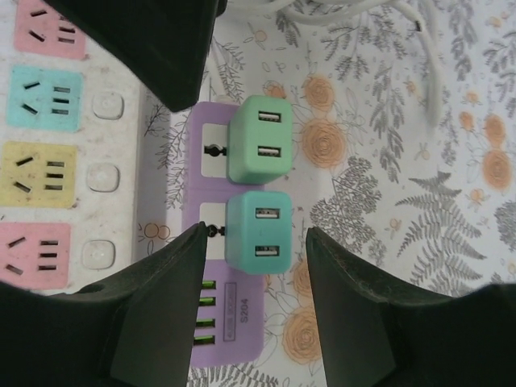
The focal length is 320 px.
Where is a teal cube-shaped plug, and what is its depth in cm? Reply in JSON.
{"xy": [259, 215], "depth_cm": 15.2}
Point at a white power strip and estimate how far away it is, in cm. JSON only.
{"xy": [95, 199], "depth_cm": 17.2}
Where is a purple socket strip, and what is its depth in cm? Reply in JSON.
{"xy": [237, 312], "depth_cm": 18.9}
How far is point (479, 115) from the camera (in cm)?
31.5
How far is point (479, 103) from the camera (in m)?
0.317
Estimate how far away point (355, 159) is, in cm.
26.4
